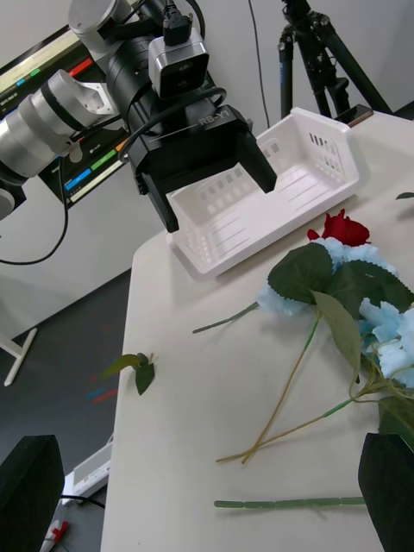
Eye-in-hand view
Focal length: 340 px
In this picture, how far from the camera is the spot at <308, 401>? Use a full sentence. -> The distance between the lens and the spot at <308, 401> is 0.393 meters.
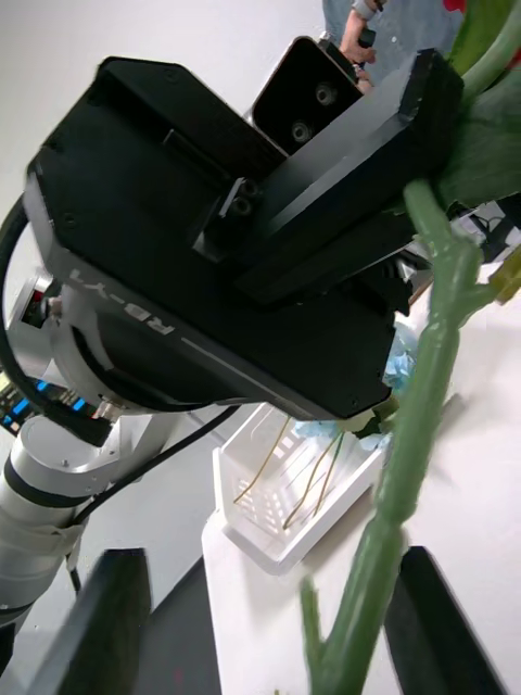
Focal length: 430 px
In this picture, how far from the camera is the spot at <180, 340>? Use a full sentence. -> The distance between the lens and the spot at <180, 340> is 0.116 meters.
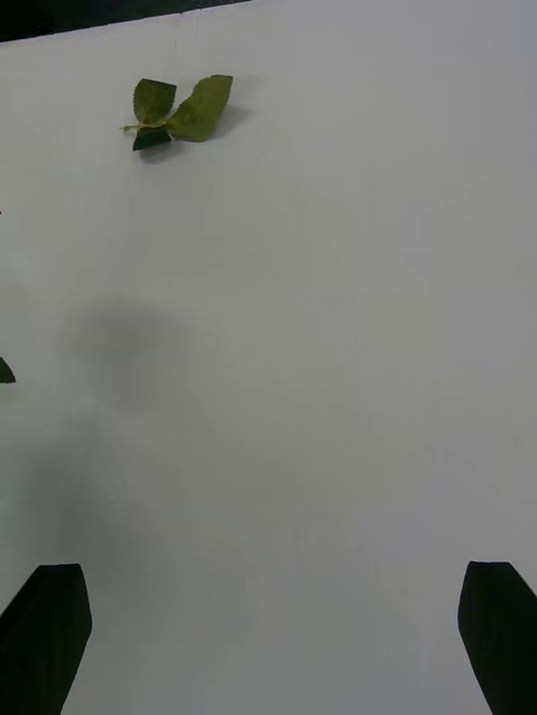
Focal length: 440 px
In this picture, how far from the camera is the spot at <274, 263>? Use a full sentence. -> The distance between the lens and the spot at <274, 263> is 0.331 meters.
